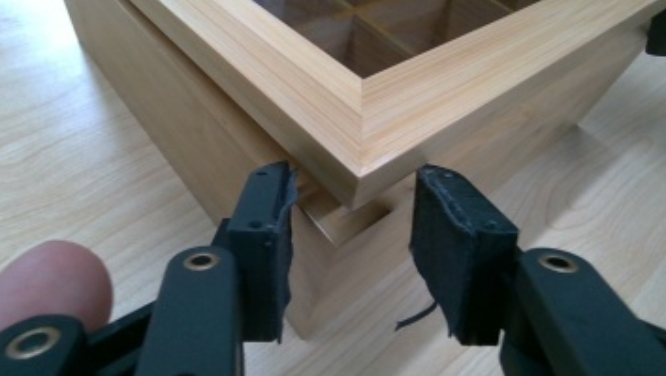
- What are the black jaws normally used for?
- Gripping objects
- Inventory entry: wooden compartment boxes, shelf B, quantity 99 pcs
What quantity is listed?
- 99 pcs
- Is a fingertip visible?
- Yes, at the left
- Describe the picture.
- Two black gripper jaws are at the corner of a light wooden box with a slightly raised, framed lid and inner compartments, on a wood-grain surface.
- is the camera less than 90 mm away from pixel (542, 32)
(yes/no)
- No
